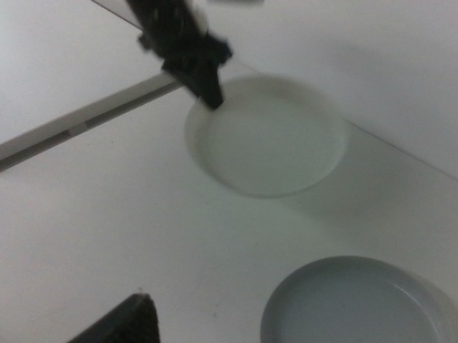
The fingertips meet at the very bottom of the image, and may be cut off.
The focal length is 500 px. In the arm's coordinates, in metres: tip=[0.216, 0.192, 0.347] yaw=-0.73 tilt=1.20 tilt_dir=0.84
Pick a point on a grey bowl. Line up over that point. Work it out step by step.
Grey bowl: pixel (358, 325)
Spot straight below the gripper: below the image
Gap right in the image ~ 0.066 m
Gap up in the image ~ 0.226 m
Image right, in the arm's axes = (cos(yaw), sin(yaw)) = (cos(-0.73), sin(-0.73)) = (0.745, -0.667)
Image up, in the arm's axes = (-sin(yaw), cos(yaw)) = (0.667, 0.745)
Move = gap right * image right + gap up * image up = 0.066 * (0.745, -0.667) + 0.226 * (0.667, 0.745) = (0.200, 0.124) m
Target = tip + move = (0.216, 0.192) + (0.200, 0.124) = (0.416, 0.316) m
Distance to move = sqrt(0.200**2 + 0.124**2) = 0.235 m
Already lined up (within 0.02 m)? 0.235 >= 0.02, so no
